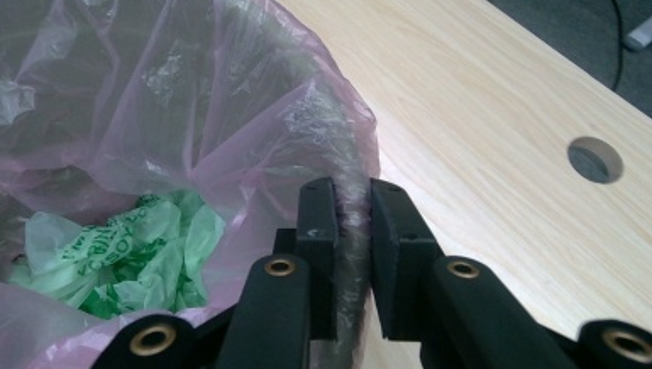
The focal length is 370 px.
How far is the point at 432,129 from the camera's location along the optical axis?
0.35 metres

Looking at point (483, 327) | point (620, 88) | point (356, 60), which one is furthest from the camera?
point (620, 88)

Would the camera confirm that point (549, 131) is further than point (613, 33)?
No

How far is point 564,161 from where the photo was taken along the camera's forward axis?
347 millimetres

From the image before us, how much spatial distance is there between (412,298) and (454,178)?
0.895 feet

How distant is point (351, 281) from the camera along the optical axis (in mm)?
89

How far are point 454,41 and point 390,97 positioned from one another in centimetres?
11.1

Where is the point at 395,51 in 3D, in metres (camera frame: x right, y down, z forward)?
(0.073, -0.141, 0.392)

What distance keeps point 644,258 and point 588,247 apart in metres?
0.04

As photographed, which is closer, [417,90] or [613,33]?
[417,90]

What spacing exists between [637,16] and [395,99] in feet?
5.57

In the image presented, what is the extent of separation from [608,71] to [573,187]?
1.34m

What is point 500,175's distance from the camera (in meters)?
0.34

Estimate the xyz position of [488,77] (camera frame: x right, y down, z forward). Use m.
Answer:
(0.168, -0.112, 0.385)

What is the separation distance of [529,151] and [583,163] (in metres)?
0.06

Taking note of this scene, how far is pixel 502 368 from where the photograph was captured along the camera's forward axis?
0.05 m

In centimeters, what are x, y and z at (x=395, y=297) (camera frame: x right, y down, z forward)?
(1.4, 2.3, 7.7)

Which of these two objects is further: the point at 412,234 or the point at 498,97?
the point at 498,97

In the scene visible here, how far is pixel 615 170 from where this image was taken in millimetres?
352

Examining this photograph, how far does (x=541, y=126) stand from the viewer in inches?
14.24

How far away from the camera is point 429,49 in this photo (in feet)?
1.30

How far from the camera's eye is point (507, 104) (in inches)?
14.59

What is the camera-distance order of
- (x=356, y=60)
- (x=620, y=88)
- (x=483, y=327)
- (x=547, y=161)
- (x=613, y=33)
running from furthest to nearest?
1. (x=613, y=33)
2. (x=620, y=88)
3. (x=356, y=60)
4. (x=547, y=161)
5. (x=483, y=327)
